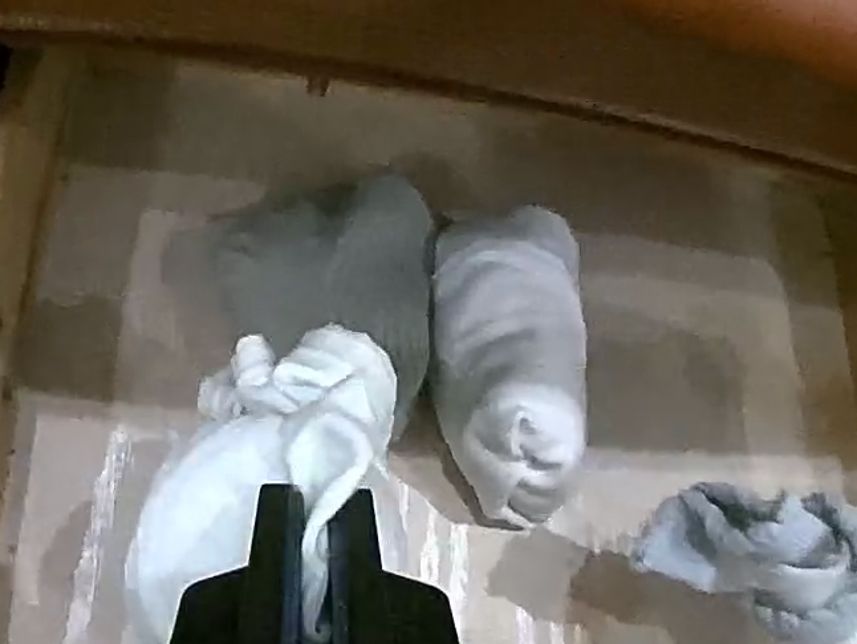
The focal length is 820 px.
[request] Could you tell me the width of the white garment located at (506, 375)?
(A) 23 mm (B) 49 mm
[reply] B
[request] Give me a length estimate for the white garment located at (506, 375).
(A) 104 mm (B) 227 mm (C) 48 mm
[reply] A
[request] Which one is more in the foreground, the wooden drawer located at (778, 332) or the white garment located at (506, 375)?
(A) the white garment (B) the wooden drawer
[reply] A
